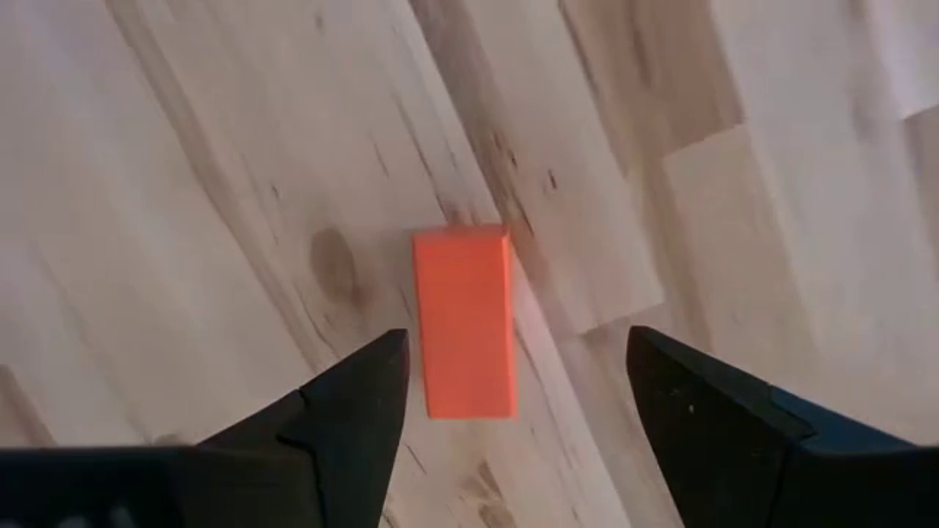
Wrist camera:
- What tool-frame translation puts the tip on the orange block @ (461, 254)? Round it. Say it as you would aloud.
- two centimetres to the left, one centimetre up and four centimetres forward
